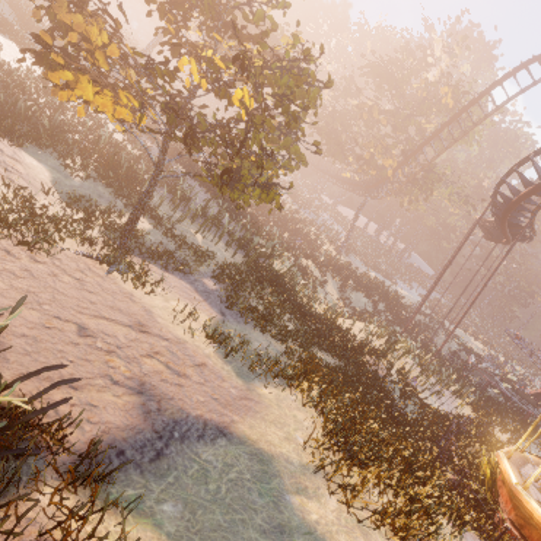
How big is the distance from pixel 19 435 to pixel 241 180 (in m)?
6.46

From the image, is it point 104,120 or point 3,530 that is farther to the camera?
point 104,120

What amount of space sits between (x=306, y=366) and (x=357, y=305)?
2137 cm

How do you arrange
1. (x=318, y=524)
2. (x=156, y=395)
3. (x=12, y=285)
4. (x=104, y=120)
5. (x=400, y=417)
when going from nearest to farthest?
(x=318, y=524) < (x=156, y=395) < (x=12, y=285) < (x=400, y=417) < (x=104, y=120)

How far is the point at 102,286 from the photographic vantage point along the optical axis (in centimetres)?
989

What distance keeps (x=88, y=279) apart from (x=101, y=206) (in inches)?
180

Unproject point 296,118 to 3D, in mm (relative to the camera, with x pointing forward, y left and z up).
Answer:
(8313, -496, 2569)

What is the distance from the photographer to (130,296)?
10.1 meters

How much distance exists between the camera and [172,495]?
5407 millimetres

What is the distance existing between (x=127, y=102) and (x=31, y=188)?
5.04 metres

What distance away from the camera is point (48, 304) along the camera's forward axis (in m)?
8.14

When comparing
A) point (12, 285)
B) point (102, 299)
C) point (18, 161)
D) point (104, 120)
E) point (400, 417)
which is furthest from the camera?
point (104, 120)

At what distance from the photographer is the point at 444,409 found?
18.5 m

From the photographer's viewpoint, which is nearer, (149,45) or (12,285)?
(12,285)

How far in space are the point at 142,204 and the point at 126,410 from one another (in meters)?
5.36

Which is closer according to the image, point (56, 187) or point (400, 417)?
point (56, 187)

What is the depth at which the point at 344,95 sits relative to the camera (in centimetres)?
4235

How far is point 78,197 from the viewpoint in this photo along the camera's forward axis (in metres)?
12.5

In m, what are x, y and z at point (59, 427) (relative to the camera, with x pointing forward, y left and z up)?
(5.19, 2.28, -1.74)

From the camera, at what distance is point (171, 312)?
10.5 meters

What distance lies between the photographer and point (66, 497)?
174 inches

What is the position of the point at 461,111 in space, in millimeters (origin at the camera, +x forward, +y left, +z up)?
(33521, -13853, 11283)

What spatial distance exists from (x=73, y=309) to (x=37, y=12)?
463 cm
